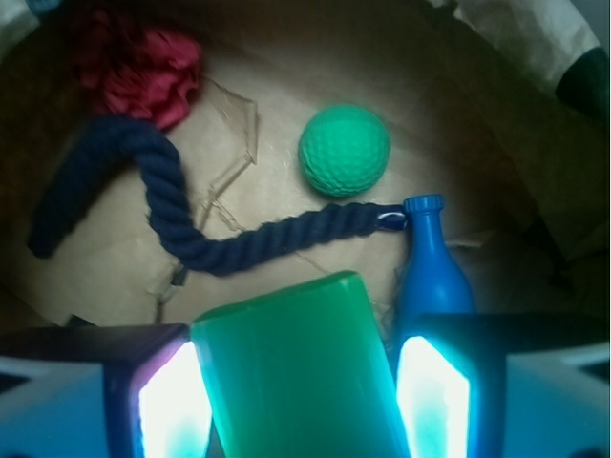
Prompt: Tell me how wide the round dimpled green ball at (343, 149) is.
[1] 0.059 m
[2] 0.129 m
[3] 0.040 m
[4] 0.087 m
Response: [3] 0.040 m

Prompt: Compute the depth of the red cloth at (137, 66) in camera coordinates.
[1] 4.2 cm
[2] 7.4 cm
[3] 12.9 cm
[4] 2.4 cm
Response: [3] 12.9 cm

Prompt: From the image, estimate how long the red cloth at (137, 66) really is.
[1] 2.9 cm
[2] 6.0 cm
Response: [2] 6.0 cm

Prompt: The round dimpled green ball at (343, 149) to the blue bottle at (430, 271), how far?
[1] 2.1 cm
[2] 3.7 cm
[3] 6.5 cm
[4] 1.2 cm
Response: [3] 6.5 cm

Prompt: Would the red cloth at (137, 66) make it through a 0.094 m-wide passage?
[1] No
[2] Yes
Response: [2] Yes

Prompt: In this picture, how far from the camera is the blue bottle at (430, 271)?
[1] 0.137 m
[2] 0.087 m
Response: [1] 0.137 m

